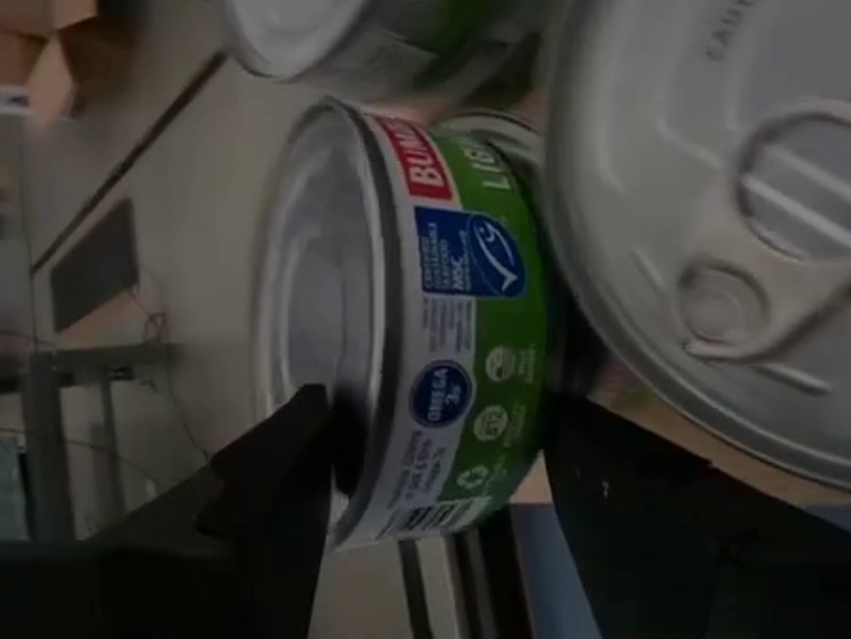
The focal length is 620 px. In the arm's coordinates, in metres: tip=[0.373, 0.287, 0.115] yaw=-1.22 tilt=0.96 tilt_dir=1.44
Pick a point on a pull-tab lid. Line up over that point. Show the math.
Pull-tab lid: pixel (791, 211)
Going straight down, the gripper lands at: (474, 415)
Error right in the picture: about 0.053 m
Error up in the picture: about 0.029 m
Picture right, in the arm's axes = (cos(yaw), sin(yaw)) = (cos(-1.22), sin(-1.22)) = (0.344, -0.939)
Picture up, in the arm's axes = (-sin(yaw), cos(yaw)) = (0.939, 0.344)
Move = error right * picture right + error up * picture up = 0.053 * (0.344, -0.939) + 0.029 * (0.939, 0.344) = (0.045, -0.040) m
Goal = tip + move = (0.373, 0.287) + (0.045, -0.040) = (0.418, 0.247) m
Length of the move = sqrt(0.045^2 + (-0.040)^2) = 0.060 m
Lined up to begin with (within 0.02 m)? 0.060 >= 0.02, so no
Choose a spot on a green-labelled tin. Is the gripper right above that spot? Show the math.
Green-labelled tin: pixel (440, 325)
Going straight down, the gripper lands at: (474, 415)
Error right in the picture: about 0.013 m, after correcting for the viewing angle (in raw pixels, the point is left of the landing spot)
Error up in the picture: about 0.016 m
Picture right, in the arm's axes = (cos(yaw), sin(yaw)) = (cos(-1.22), sin(-1.22)) = (0.344, -0.939)
Picture up, in the arm's axes = (-sin(yaw), cos(yaw)) = (0.939, 0.344)
Move = error right * picture right + error up * picture up = 0.013 * (0.344, -0.939) + 0.016 * (0.939, 0.344) = (0.019, -0.007) m
Goal = tip + move = (0.373, 0.287) + (0.019, -0.007) = (0.392, 0.280) m
Length of the move = sqrt(0.019^2 + (-0.007)^2) = 0.02025 m
Lined up (within 0.02 m)? 0.02025 >= 0.02, so no
